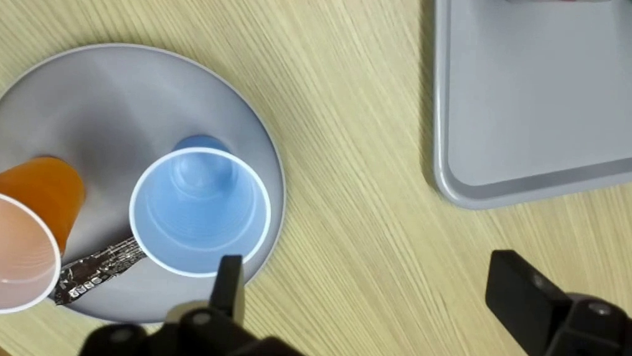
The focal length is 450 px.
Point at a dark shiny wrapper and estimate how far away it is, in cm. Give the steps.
Location: (104, 266)
Edges: (87, 256), (102, 283)
Size in the image = sqrt((102 - 87)^2 + (283 - 256)^2) = 31 px
Physical size: about 2.8 cm
Distance = focal length * physical size / size in the image = 450 * 2.8 / 31 = 40.6 cm
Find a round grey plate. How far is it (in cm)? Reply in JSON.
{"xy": [102, 75], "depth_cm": 36.5}
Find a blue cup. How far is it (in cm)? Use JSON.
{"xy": [200, 206], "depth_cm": 40.2}
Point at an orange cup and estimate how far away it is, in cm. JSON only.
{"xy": [53, 189], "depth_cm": 33.7}
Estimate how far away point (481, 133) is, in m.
0.433
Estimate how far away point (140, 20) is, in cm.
35.9
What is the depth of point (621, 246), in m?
0.517
